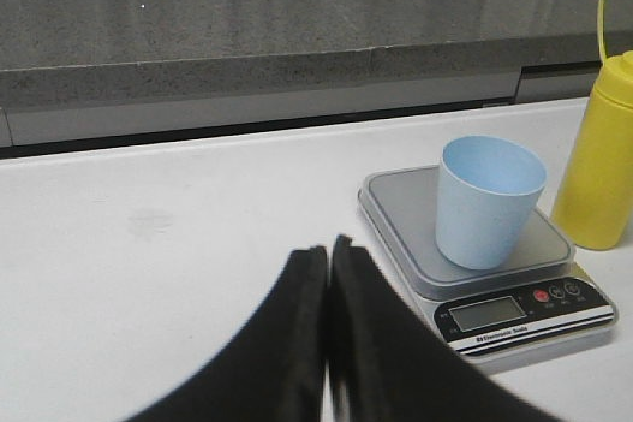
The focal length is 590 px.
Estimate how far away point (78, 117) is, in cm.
60.2
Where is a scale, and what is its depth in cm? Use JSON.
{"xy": [398, 213], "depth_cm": 50.6}
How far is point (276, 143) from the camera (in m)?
0.654
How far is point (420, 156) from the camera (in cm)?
65.1
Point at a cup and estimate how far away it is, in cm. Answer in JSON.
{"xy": [487, 198], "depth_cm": 40.0}
